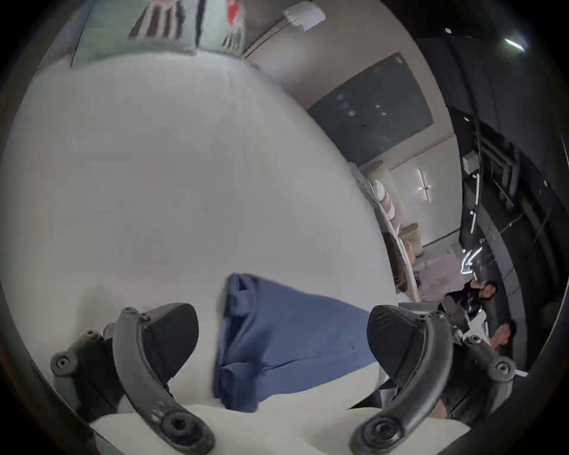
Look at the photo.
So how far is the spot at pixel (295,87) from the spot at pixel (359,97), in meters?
Around 1.02 metres.
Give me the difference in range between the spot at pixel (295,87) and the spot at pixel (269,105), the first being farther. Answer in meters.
Around 1.51 metres.
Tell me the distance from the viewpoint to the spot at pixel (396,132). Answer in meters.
Around 2.26 metres.
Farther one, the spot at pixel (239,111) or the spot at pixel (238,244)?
The spot at pixel (239,111).
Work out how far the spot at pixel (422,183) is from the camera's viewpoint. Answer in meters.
Around 2.88 metres.
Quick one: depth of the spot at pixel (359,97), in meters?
Around 1.97 metres.
